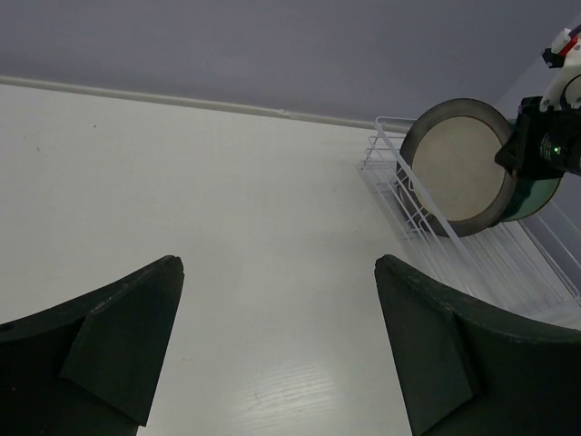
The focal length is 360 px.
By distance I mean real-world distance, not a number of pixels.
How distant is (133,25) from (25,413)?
643mm

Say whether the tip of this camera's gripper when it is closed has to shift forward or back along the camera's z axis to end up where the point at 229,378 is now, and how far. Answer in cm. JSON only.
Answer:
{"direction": "forward", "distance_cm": 24.2}

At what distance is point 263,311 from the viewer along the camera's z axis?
0.454 meters

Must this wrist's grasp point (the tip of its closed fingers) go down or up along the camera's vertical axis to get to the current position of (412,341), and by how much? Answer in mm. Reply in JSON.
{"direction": "down", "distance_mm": 20}

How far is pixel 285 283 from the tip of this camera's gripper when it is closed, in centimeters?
34.6

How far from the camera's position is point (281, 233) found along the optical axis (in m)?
0.541

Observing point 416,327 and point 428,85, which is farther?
point 428,85

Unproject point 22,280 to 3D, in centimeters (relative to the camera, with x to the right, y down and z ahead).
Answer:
(-29.3, 6.1, 37.9)

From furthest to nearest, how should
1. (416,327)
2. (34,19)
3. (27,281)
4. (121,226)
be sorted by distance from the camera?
1. (34,19)
2. (121,226)
3. (27,281)
4. (416,327)

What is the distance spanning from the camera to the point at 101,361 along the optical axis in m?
0.088

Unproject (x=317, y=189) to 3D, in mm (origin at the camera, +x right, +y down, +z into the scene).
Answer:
(43, -60, 628)

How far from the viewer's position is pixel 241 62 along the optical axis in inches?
25.99

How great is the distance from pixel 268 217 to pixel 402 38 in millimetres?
466

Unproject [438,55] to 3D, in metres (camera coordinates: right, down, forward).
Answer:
(0.312, -0.360, 0.757)

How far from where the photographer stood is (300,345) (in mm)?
443

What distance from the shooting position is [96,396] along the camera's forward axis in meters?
0.086

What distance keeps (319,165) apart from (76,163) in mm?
395

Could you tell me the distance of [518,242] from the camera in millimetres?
739

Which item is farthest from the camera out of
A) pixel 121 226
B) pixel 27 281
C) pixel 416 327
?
pixel 121 226

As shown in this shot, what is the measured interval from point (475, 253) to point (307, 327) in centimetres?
39.3

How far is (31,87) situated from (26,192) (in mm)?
250

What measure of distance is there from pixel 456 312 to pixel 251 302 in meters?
0.390

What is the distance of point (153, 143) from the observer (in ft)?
1.861

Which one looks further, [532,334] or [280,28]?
[280,28]

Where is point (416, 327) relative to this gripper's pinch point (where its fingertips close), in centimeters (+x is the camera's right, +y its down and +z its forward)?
(4.2, 1.5, -4.5)

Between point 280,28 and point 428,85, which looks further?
point 428,85

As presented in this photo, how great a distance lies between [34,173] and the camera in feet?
1.516
